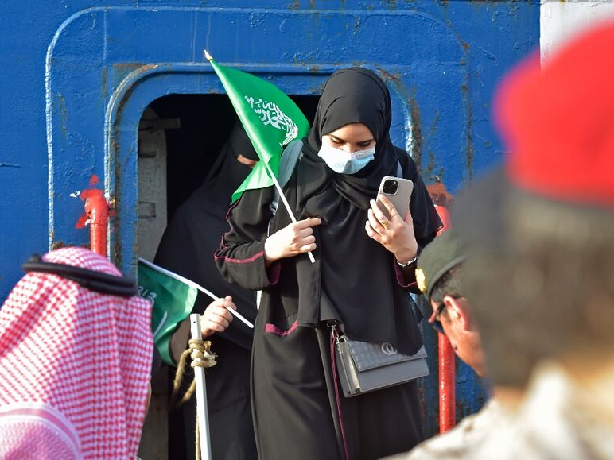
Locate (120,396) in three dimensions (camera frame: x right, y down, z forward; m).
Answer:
(-0.45, 0.40, 4.81)

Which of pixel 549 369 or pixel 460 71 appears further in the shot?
pixel 460 71

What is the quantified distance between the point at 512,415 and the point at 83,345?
257 centimetres

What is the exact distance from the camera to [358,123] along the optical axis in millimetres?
7516

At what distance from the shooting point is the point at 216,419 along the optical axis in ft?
29.4

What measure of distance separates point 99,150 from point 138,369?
13.3 feet

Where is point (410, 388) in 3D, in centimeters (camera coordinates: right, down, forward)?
(40, 62, 781)

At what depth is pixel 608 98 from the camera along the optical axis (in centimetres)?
192

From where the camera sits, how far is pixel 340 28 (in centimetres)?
938

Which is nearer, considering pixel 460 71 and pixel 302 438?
pixel 302 438

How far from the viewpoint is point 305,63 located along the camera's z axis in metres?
9.30

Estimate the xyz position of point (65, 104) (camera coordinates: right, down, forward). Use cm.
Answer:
(-107, -56, 893)

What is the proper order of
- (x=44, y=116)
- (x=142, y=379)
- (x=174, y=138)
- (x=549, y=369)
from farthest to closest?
1. (x=174, y=138)
2. (x=44, y=116)
3. (x=142, y=379)
4. (x=549, y=369)

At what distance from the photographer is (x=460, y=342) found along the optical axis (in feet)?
16.0

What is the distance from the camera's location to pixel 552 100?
1.97 m

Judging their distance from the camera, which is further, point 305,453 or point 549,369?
point 305,453

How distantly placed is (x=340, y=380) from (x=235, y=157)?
2.79 m

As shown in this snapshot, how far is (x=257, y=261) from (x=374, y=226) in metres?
0.47

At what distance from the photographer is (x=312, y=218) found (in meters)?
7.59

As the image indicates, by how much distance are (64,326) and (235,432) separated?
4397 mm

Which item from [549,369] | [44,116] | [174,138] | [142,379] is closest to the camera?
[549,369]

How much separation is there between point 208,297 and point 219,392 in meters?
0.56

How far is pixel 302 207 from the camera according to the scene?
25.4 feet
